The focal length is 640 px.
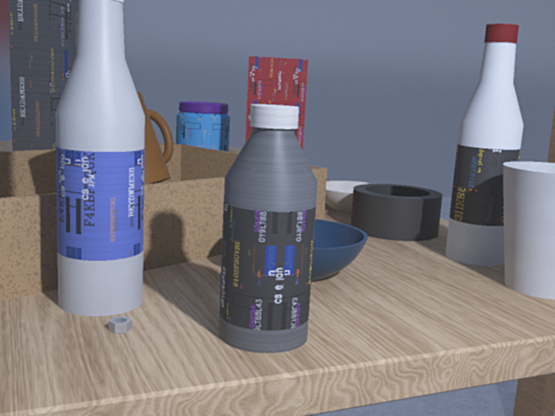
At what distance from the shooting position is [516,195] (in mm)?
535

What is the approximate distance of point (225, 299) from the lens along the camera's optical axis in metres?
0.407

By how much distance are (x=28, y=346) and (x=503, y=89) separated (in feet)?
1.538

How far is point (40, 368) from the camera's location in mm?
363

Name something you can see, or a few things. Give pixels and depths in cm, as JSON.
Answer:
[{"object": "bottle", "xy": [486, 154], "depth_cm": 60.9}, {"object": "nut", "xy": [120, 324], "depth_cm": 41.7}]

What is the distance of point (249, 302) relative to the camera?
0.394 metres

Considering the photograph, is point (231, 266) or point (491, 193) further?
point (491, 193)

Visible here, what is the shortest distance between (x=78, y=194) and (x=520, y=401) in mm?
1834

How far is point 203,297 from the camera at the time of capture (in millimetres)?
494

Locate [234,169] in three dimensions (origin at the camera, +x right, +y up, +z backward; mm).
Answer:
(-26, 24, -394)

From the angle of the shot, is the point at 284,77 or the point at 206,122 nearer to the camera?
the point at 284,77

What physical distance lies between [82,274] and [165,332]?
7.2cm

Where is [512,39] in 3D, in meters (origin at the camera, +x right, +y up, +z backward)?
(0.222, 0.159, -0.603)

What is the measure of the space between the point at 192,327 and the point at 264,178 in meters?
0.123

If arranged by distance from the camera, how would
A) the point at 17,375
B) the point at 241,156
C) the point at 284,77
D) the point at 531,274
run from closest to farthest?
the point at 17,375 < the point at 241,156 < the point at 531,274 < the point at 284,77

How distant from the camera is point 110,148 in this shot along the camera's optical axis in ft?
1.396

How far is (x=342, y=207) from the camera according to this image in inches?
32.88

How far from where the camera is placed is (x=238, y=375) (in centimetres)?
36.7
